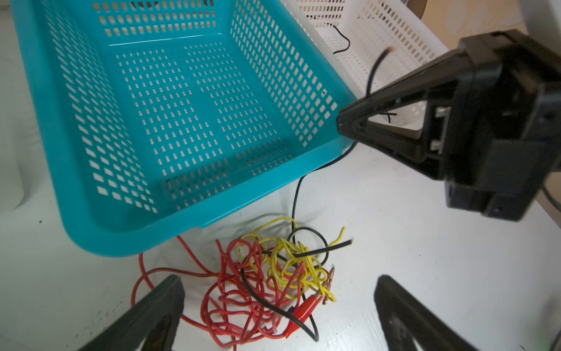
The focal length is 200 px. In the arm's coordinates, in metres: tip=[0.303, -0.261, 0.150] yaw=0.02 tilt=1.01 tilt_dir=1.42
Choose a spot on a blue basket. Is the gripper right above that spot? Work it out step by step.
Blue basket: at (190, 98)
Where the gripper would land: (250, 291)
Error right in the picture ≈ -0.102 m
Error up in the picture ≈ 0.235 m
Picture right, in the arm's axes = (cos(yaw), sin(yaw)) = (cos(0.02), sin(0.02)) = (1.000, 0.020)
Picture up, in the arm's axes = (-sin(yaw), cos(yaw)) = (-0.020, 1.000)
Move = error right × picture right + error up × picture up = -0.102 × (1.000, 0.020) + 0.235 × (-0.020, 1.000) = (-0.107, 0.233) m
New position = tip + move = (0.303, -0.261) + (-0.107, 0.233) = (0.196, -0.028) m
Length of the move = √((-0.107)² + 0.233²) = 0.256 m
Lined up (within 0.02 m)? 0.256 ≥ 0.02, so no
